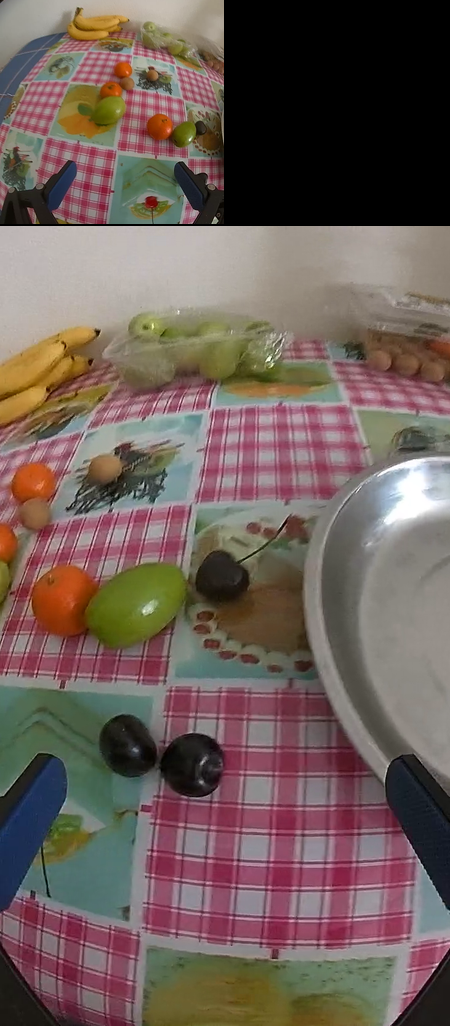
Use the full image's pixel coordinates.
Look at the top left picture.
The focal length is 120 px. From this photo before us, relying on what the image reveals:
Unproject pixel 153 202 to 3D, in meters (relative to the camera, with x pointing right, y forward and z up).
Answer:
(0.057, 0.123, -0.129)

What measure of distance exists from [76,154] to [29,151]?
0.10m

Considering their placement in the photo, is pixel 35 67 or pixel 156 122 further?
pixel 35 67

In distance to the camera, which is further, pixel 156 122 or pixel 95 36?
pixel 95 36

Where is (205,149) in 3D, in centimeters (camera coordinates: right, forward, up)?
(17.8, 16.1, -6.6)

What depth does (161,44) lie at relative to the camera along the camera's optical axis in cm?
28.5

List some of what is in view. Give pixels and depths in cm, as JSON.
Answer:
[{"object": "tabletop", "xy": [88, 145], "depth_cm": 17.3}]

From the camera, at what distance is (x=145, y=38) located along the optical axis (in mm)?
294

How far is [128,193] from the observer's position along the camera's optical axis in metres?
0.13

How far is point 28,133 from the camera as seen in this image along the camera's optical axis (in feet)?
0.60

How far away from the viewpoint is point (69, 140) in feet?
0.58

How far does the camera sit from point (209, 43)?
30.3 cm

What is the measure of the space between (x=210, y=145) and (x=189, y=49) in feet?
0.92

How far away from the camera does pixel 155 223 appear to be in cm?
10.4

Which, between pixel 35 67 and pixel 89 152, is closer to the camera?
pixel 89 152

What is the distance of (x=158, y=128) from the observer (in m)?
0.15

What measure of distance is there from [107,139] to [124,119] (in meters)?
0.05

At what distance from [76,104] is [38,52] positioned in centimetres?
34.9
